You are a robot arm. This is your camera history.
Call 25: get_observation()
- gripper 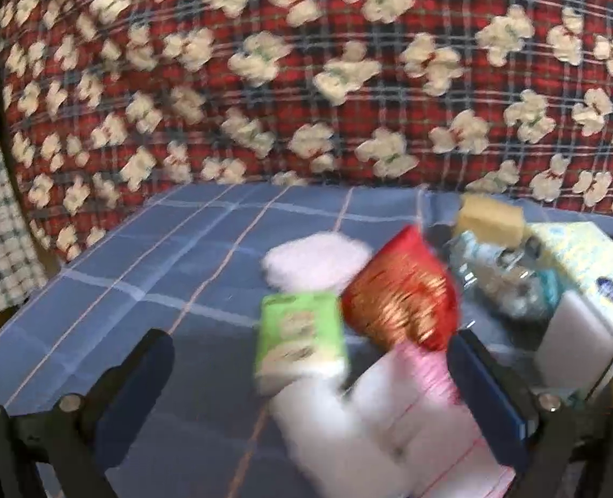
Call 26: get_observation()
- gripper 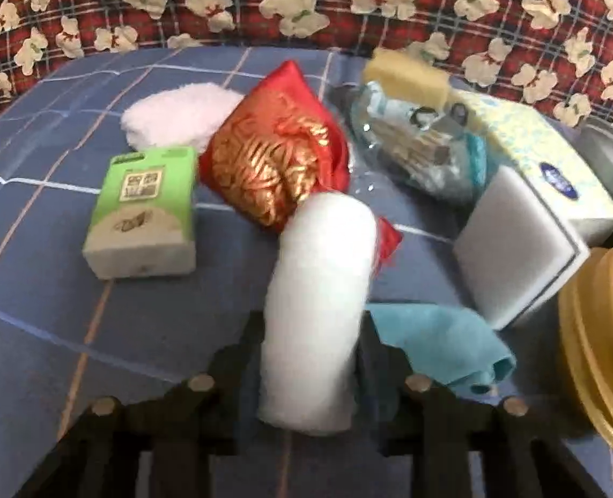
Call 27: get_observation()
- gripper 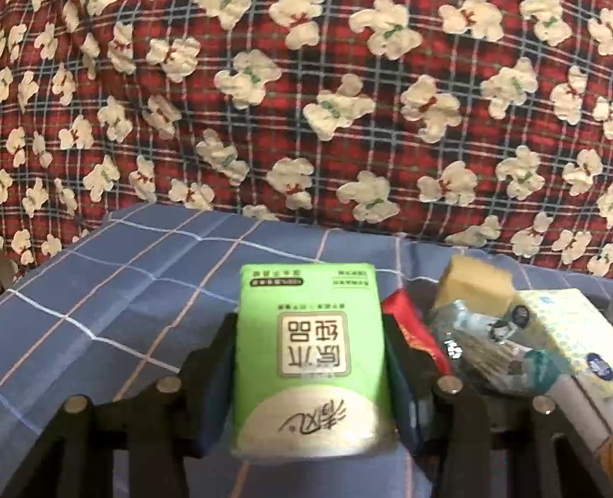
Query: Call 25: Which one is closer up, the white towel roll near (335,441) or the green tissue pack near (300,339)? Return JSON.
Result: {"result": "white towel roll"}
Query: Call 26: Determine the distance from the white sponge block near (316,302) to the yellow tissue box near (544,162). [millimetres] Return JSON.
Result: {"result_mm": 159}
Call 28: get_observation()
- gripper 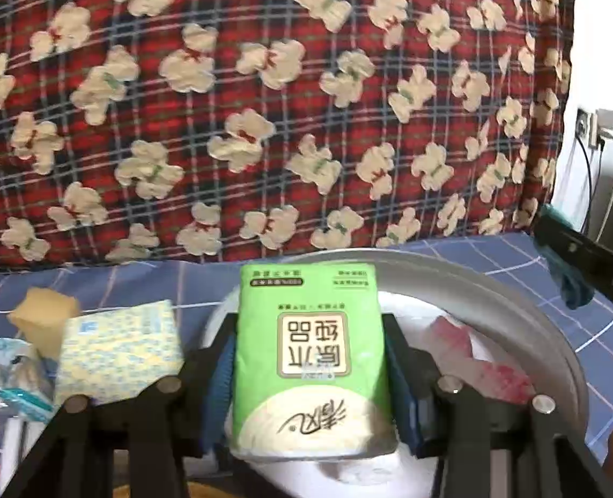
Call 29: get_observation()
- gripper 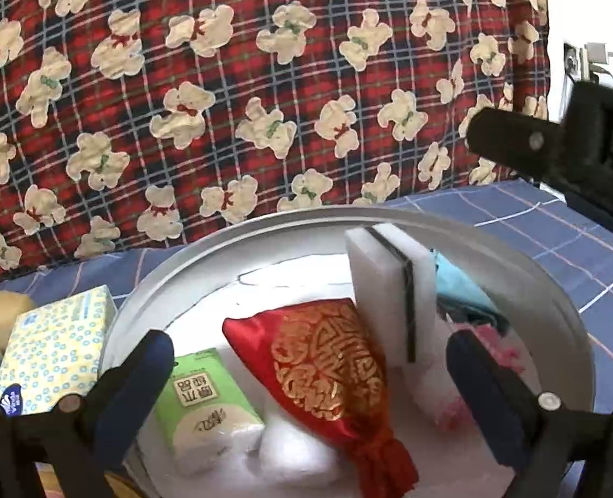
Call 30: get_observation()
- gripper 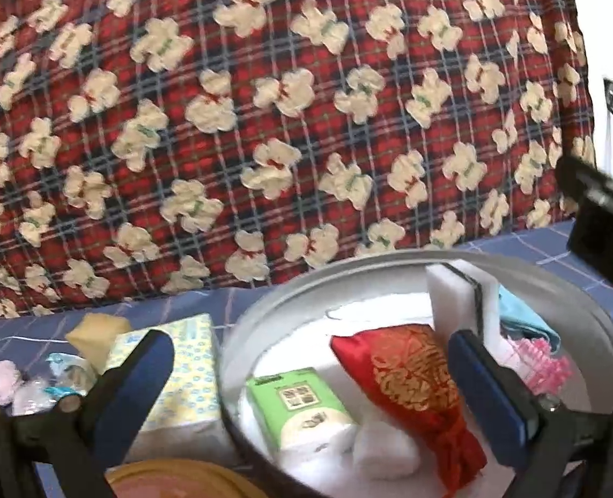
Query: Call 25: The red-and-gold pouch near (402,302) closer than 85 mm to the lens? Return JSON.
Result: {"result": false}
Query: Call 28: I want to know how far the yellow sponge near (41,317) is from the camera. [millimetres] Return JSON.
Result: {"result_mm": 201}
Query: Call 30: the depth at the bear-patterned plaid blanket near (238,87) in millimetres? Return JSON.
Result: {"result_mm": 352}
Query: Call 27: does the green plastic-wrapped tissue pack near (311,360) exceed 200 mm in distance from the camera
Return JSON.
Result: {"result": false}
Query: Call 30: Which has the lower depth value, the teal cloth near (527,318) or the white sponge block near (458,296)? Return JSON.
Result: {"result": "white sponge block"}
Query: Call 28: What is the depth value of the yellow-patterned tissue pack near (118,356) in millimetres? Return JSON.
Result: {"result_mm": 179}
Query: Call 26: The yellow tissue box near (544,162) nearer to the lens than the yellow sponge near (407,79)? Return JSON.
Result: {"result": true}
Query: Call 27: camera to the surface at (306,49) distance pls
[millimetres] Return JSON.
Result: {"result_mm": 310}
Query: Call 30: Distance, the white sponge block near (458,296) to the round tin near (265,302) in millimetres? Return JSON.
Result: {"result_mm": 154}
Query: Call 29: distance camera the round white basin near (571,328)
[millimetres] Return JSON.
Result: {"result_mm": 136}
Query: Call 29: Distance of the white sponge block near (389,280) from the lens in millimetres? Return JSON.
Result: {"result_mm": 137}
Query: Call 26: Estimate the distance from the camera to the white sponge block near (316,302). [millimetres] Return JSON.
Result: {"result_mm": 100}
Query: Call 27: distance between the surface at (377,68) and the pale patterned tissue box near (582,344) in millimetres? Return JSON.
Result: {"result_mm": 326}
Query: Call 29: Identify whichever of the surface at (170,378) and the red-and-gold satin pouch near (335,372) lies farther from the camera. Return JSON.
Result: {"result": "surface at (170,378)"}
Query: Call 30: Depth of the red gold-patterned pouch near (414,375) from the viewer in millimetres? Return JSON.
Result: {"result_mm": 158}
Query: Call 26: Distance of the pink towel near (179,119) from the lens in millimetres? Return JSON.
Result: {"result_mm": 169}
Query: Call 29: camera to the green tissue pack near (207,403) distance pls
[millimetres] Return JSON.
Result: {"result_mm": 150}
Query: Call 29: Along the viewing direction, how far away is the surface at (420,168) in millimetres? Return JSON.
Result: {"result_mm": 454}
